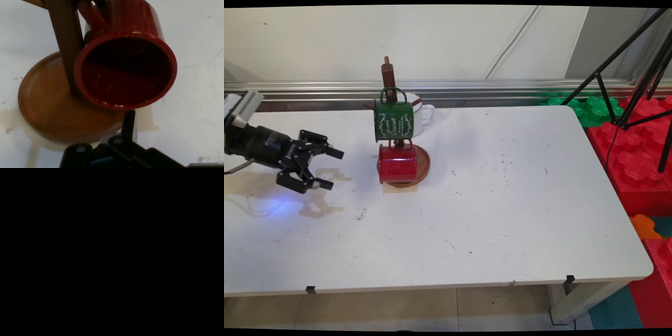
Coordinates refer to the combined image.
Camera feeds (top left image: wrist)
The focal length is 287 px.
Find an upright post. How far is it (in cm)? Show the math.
Pixel: (58, 15)
Endpoints: (52, 26), (78, 19)
Size in the image = √((78 - 52)² + (26 - 19)²) = 27 px
Actual size ≈ 2.5 cm
Depth = focal length · actual size / size in the image = 287 · 2.5 / 27 = 26.6 cm
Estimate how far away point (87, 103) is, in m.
0.349
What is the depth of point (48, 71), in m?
0.378
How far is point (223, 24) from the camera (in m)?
0.479
